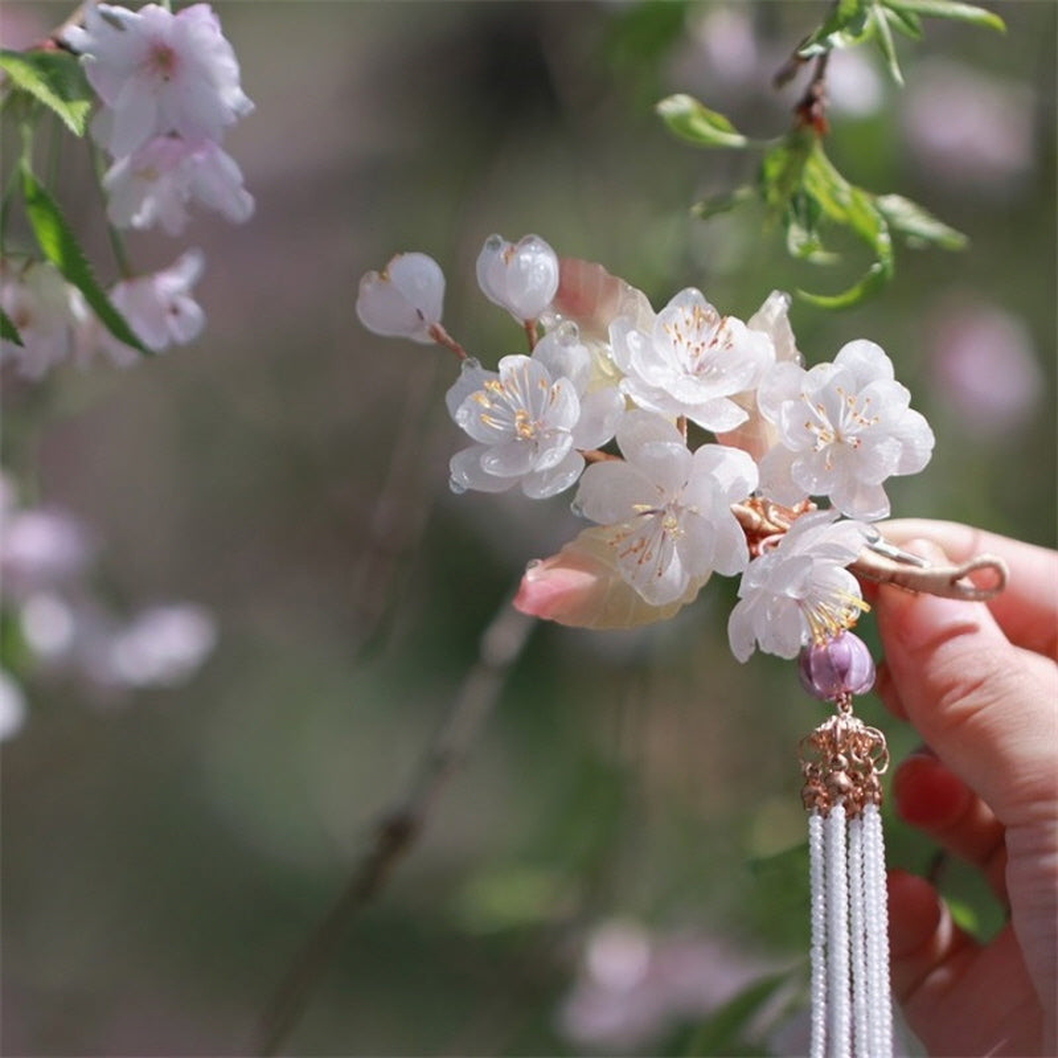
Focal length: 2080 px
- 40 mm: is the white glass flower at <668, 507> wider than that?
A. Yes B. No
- B
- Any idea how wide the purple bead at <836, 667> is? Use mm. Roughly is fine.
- 10 mm
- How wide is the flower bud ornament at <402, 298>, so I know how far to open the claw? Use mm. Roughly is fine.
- 12 mm
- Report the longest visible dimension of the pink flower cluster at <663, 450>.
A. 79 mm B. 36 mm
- A
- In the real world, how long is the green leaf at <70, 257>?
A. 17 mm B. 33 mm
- B
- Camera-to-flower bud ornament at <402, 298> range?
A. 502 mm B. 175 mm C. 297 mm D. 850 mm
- C
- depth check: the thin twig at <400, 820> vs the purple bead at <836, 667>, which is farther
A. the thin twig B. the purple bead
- A
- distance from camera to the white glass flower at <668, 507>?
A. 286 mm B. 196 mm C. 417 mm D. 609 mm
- A
